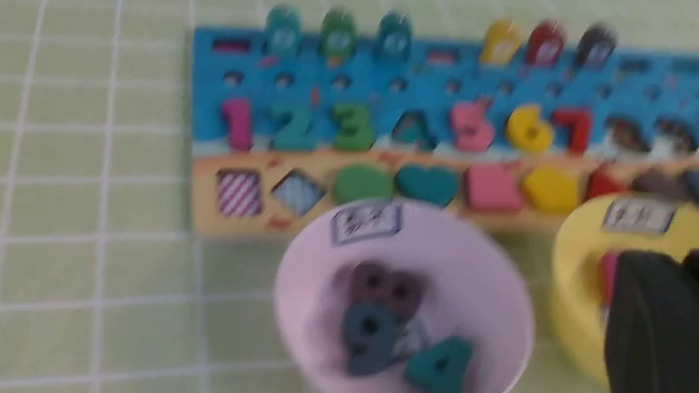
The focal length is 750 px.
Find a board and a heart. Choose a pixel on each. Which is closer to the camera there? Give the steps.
Board: at (505, 130), depth ≈ 51.3 cm
Heart: at (435, 186), depth ≈ 45.6 cm
Depths: 45.6 < 51.3
Answer: heart
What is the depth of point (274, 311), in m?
0.393
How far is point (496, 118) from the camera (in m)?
0.522
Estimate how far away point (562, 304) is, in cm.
37.6
